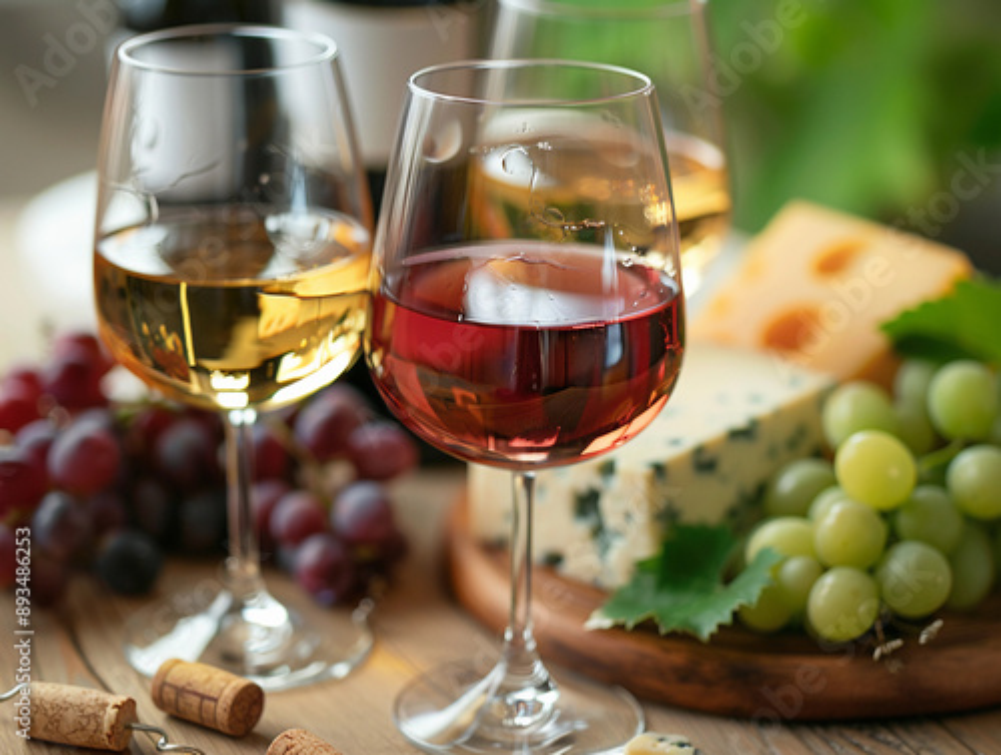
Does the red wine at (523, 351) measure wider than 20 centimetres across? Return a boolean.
False
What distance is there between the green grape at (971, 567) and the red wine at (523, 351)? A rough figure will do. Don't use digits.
Nineteen centimetres.
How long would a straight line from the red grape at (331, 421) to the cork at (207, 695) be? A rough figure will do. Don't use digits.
Fourteen centimetres.
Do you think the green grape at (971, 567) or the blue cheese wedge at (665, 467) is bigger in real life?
The blue cheese wedge.
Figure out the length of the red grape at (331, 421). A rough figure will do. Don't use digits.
Three centimetres.
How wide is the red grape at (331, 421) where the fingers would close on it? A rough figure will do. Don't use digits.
Two centimetres.
